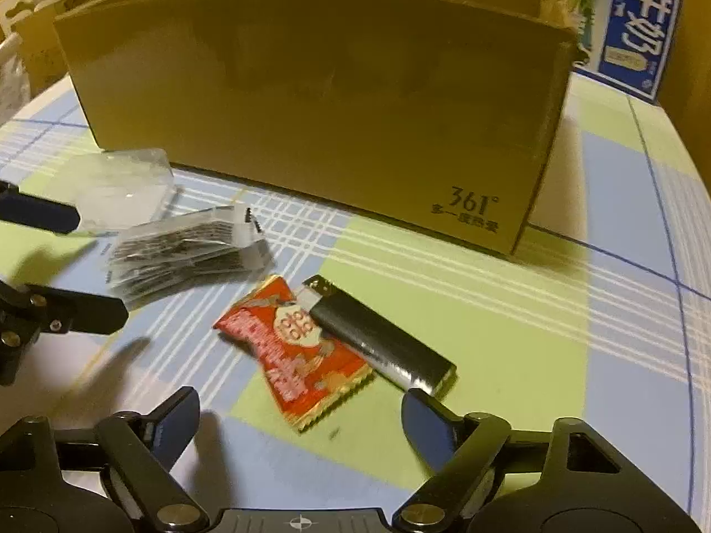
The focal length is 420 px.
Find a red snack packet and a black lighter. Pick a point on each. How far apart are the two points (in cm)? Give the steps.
Red snack packet: pixel (296, 350), depth ≈ 17.1 cm
Black lighter: pixel (374, 336), depth ≈ 17.7 cm
Difference across the image ≈ 3.4 cm
Depth difference = 17.7 − 17.1 = 0.6 cm
Distance = √(difference across the image² + depth difference²) = √(3.4² + 0.6²) = 3.5 cm
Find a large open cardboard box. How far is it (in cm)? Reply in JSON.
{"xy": [318, 94], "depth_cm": 19.0}
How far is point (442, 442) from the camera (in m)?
0.10
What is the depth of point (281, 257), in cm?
22.5
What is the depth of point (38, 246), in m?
0.25
